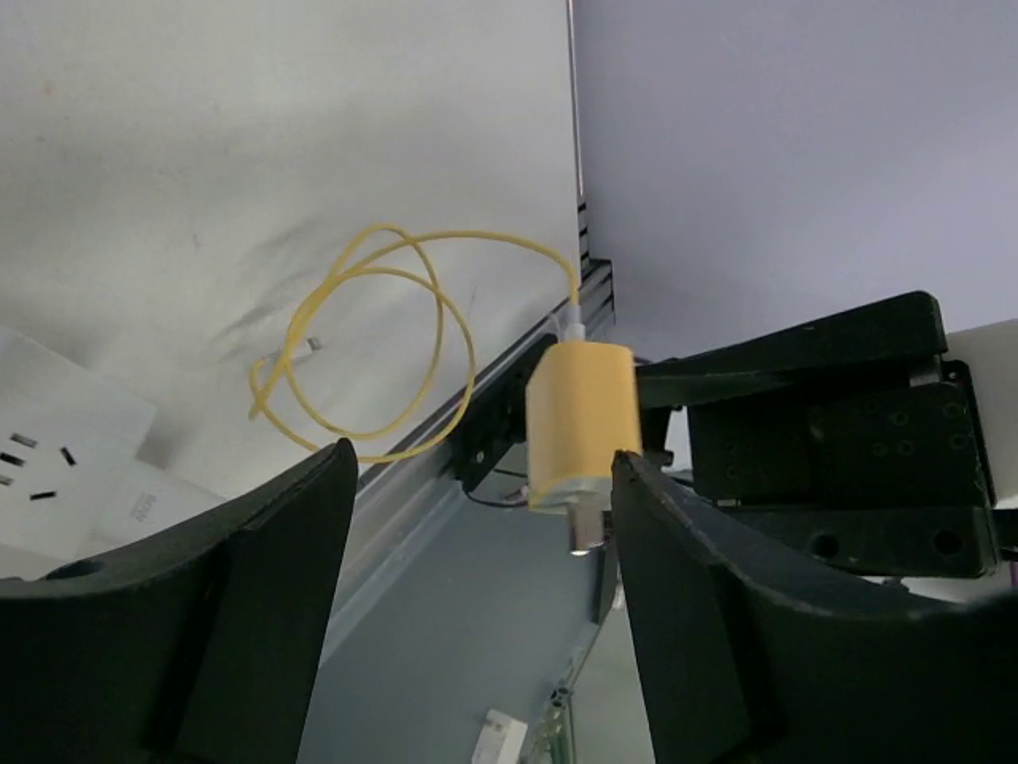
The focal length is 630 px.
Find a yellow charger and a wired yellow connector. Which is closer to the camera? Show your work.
Yellow charger: at (581, 389), depth ≈ 18.1 cm
Wired yellow connector: at (341, 271), depth ≈ 38.4 cm
Comparison: 18.1 < 38.4
Closer to the camera: yellow charger
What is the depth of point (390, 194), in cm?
41.3
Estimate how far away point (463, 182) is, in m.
0.487
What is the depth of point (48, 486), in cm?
19.8
